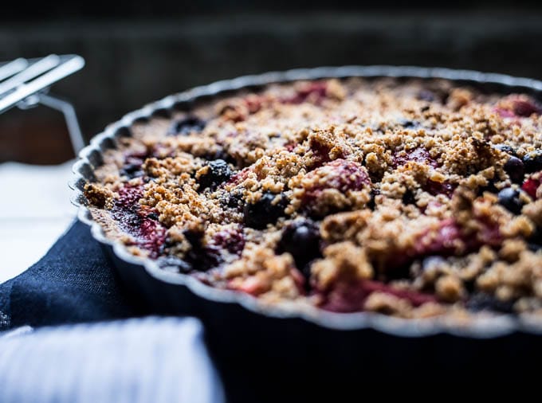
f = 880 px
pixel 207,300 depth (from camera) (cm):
22.6
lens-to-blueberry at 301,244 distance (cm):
24.8
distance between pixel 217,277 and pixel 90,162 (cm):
9.2
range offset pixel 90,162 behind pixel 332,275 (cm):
8.7
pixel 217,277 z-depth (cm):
24.8
